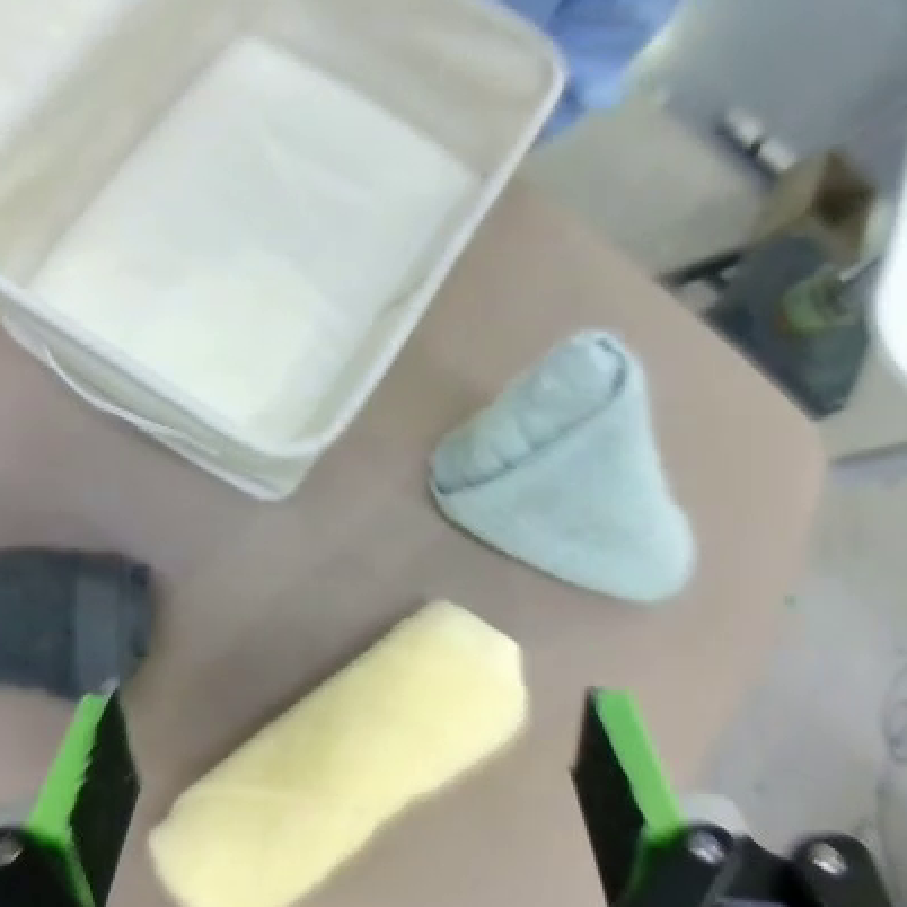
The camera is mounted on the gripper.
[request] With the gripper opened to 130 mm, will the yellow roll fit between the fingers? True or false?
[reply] True
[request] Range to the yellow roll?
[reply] Approx. 413 mm
